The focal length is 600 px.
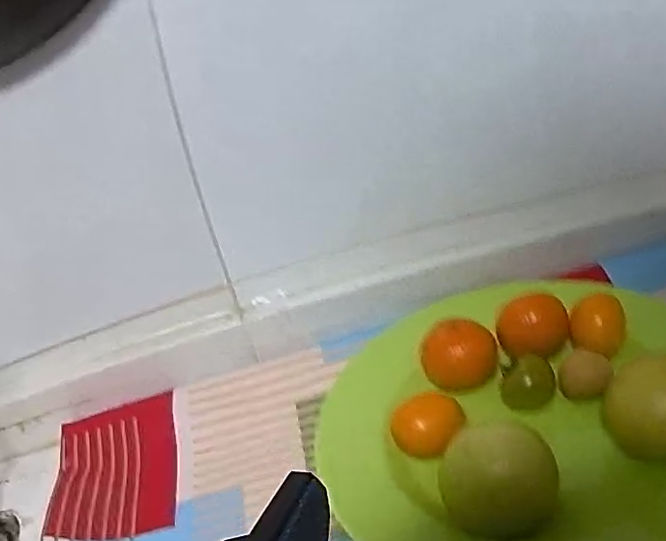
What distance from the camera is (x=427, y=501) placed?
24.4 cm

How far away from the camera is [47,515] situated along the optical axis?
0.987 ft

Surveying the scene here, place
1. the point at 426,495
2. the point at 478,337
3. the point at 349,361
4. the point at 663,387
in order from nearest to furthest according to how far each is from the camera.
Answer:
the point at 663,387 < the point at 426,495 < the point at 478,337 < the point at 349,361

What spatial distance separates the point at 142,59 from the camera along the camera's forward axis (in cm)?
30.9

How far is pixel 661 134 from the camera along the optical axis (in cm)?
36.2

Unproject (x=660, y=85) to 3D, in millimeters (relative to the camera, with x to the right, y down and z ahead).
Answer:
(213, -132, 346)

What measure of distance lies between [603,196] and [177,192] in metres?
0.278

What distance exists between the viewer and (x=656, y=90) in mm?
347

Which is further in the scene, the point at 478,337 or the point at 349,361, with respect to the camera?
the point at 349,361

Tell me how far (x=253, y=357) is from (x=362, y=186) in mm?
127

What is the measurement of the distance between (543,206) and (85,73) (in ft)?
0.988

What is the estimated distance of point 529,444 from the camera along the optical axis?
218mm

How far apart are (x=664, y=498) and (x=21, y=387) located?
40.1cm

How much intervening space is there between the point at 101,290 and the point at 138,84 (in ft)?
0.426

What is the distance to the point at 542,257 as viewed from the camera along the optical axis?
1.226 ft

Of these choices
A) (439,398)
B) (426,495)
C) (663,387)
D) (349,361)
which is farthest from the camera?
(349,361)

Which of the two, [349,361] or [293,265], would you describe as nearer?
[349,361]

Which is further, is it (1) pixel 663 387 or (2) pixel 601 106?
(2) pixel 601 106

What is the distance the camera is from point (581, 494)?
0.230m

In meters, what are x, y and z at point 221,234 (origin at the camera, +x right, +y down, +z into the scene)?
(-0.069, -0.022, 0.362)

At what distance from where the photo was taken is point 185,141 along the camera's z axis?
0.334 meters

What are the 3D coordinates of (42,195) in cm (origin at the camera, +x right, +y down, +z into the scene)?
(-18.2, -4.8, 33.3)

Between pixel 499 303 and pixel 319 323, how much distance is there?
11.3 centimetres
